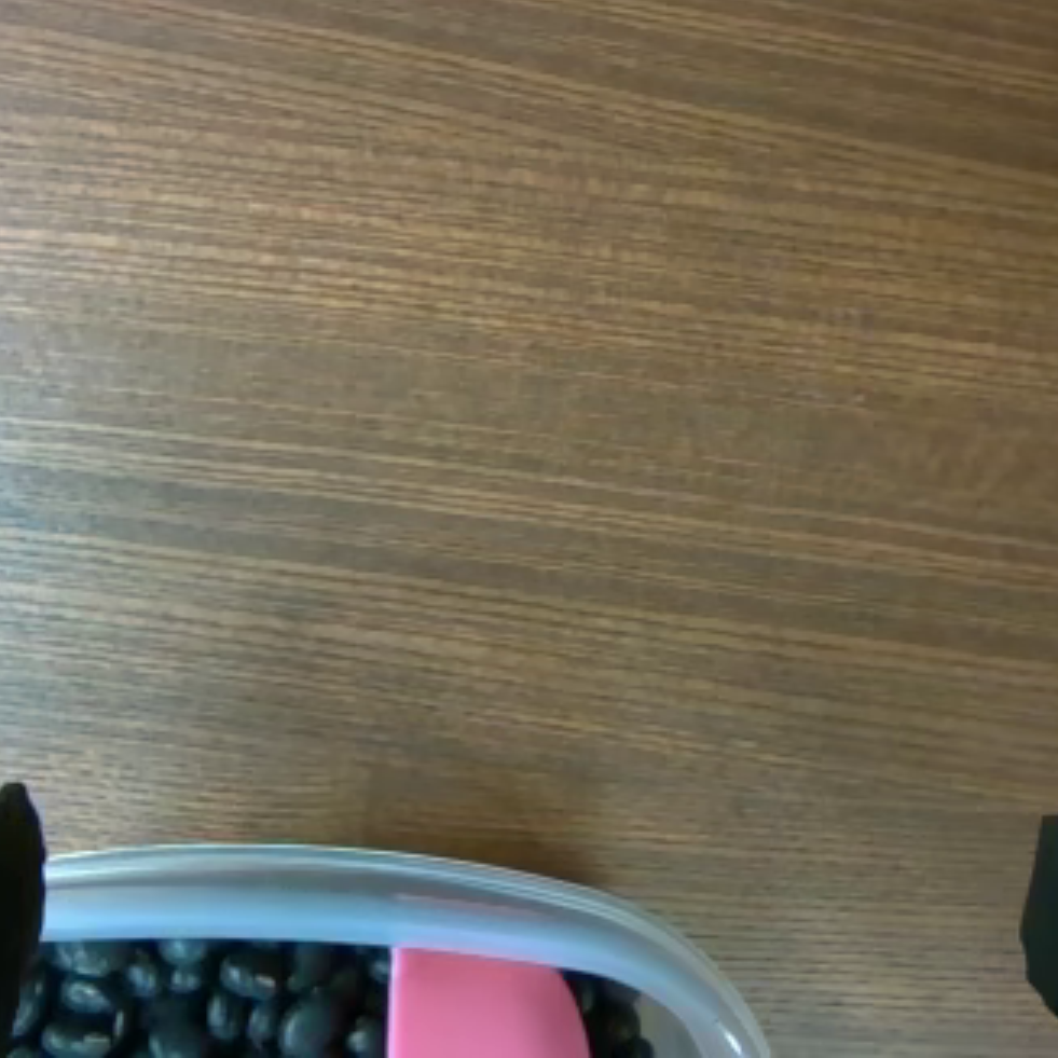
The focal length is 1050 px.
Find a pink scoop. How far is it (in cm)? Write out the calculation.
Position in the image: (480, 1007)
Opposite edges: (389, 1002), (574, 1002)
Span in pixels = 574 - 389 = 185 px
Actual span ≈ 3.1 cm
Depth = focal length * actual span / span in pixels = 1050 * 3.1 / 185 = 17.6 cm
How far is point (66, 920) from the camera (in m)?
0.162
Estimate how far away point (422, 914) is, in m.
0.166
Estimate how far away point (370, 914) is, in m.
0.165
